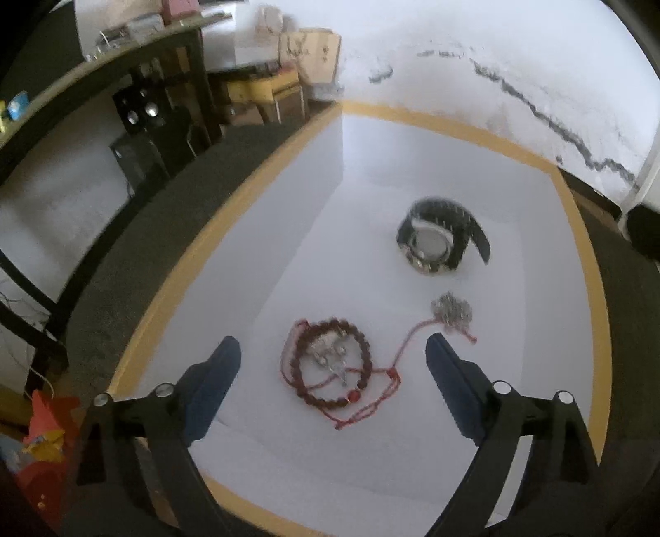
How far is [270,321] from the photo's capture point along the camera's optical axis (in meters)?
0.205

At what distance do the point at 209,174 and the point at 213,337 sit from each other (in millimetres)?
289

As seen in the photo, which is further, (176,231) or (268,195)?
(176,231)

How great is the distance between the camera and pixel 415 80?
1.079 m

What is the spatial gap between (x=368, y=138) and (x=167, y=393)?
0.277 meters

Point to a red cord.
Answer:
(392, 373)

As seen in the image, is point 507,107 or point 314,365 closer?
point 314,365

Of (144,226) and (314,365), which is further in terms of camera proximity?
(144,226)

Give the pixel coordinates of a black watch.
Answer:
(437, 240)

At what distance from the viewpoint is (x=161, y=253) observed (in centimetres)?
25.6

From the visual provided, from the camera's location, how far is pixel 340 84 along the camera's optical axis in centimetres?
125.0

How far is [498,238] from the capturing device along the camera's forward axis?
9.75 inches

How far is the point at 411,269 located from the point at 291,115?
1271mm

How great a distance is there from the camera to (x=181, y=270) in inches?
4.35

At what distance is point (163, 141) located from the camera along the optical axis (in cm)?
66.7

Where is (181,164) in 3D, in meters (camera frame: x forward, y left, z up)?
(0.789, 0.572, 0.397)

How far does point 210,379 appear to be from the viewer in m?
0.077

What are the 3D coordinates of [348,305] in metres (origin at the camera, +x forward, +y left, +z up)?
(0.212, -0.015, -0.031)

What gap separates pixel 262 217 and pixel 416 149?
178 millimetres

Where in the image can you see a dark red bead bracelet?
(367,359)
